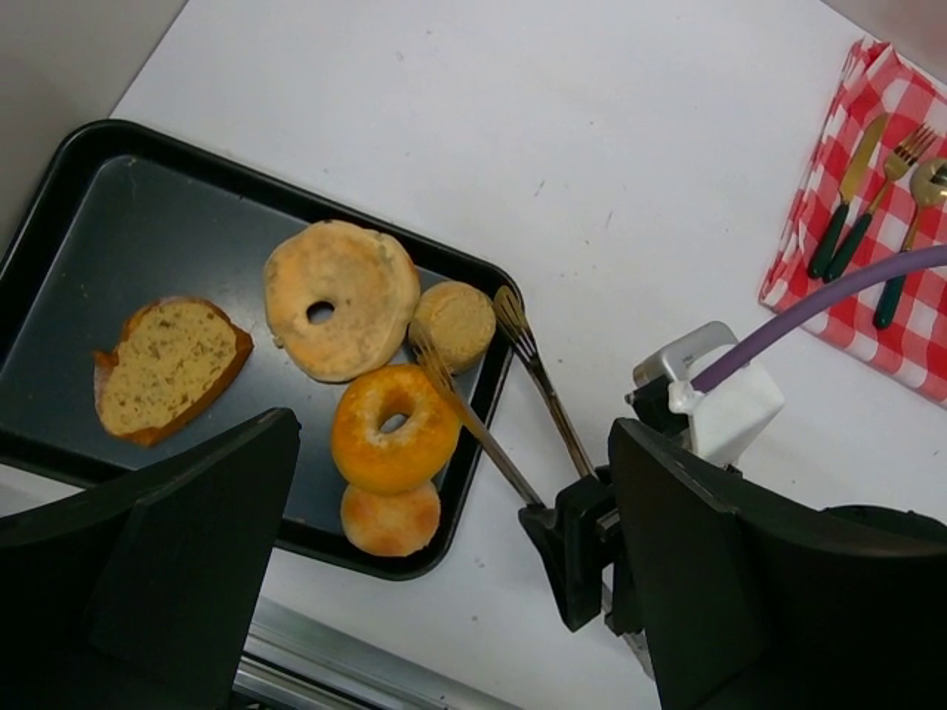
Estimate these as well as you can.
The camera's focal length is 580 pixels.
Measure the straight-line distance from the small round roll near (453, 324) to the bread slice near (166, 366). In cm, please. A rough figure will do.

19cm

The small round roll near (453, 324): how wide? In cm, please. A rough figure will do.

6cm

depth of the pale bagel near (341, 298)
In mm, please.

392mm

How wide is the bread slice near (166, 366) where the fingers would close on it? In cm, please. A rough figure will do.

7cm

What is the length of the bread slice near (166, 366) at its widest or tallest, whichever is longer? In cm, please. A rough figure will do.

10cm

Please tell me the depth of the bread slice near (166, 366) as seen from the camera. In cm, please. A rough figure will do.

38cm

